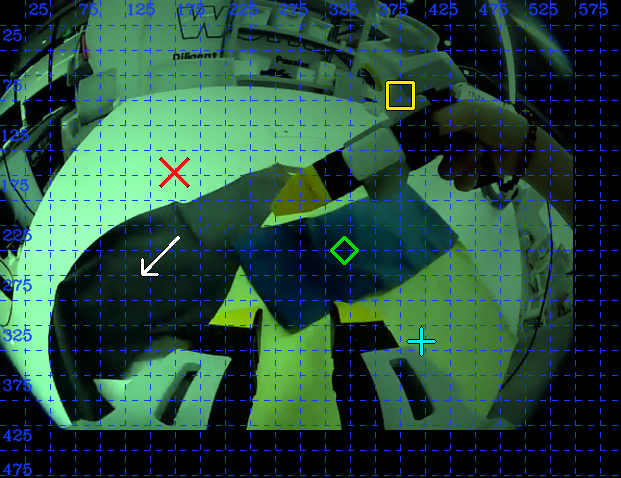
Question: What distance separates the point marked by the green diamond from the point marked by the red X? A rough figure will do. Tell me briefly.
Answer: Roughly 0.22m in a straight line.

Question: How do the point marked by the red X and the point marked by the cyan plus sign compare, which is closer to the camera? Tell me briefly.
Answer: The point marked by the cyan plus sign, it seems.

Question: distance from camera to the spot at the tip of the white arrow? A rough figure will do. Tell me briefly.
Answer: Around 0.12m.

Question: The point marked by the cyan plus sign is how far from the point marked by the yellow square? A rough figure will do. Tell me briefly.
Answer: Best guess: 0.20m.

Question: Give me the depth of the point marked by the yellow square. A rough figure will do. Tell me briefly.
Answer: About 0.10m from the camera.

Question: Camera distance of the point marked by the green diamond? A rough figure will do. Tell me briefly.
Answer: That's 0.18m.

